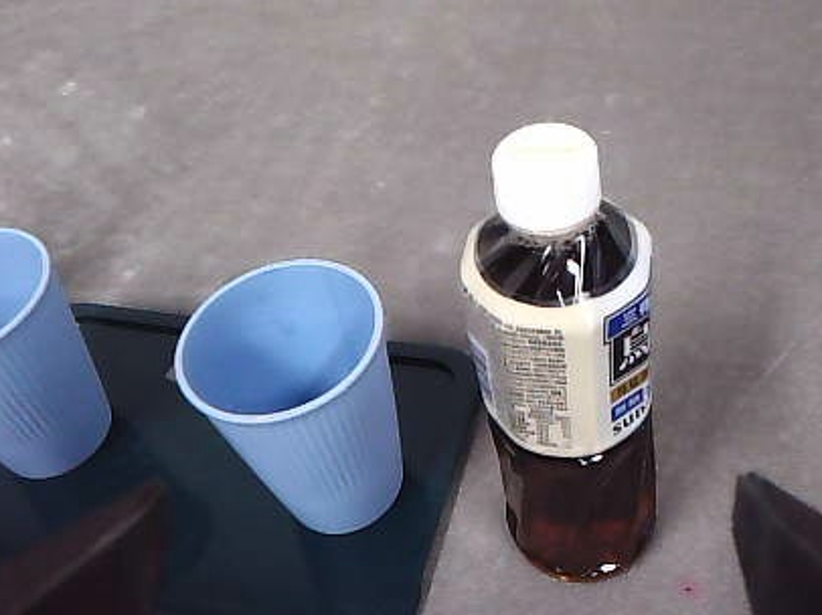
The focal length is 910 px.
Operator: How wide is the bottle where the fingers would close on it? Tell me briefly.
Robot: Maybe 2.2 inches.
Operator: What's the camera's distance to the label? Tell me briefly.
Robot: 11.1 inches or so.
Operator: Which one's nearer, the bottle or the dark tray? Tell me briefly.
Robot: The nearer one is the bottle.
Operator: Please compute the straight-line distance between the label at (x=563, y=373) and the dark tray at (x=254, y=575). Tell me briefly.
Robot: Looks like 7.8 inches.
